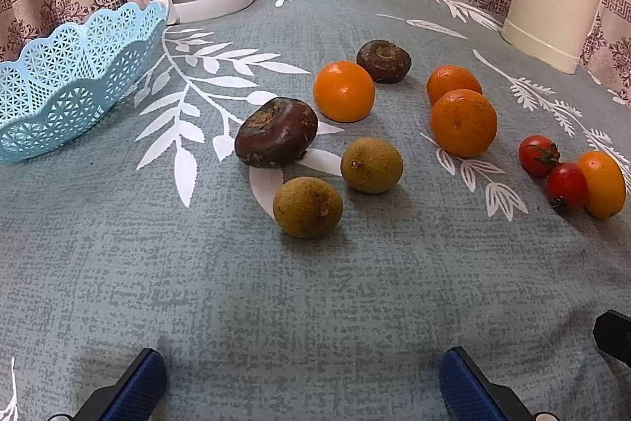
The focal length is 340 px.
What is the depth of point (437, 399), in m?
0.101
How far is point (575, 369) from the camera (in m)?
0.099
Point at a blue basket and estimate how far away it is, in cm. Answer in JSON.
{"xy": [30, 117], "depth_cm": 12.5}
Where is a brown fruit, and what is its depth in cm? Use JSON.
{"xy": [274, 137], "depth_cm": 15.4}
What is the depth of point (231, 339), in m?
0.115
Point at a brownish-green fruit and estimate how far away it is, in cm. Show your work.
Location: (308, 206)
Endpoints: (273, 207), (342, 207)
Size in pixels = 342 − 273 = 69 px
Physical size ≈ 2.8 cm
Distance from the camera = focal length × physical size / size in pixels = 340 × 2.8 / 69 = 13.8 cm
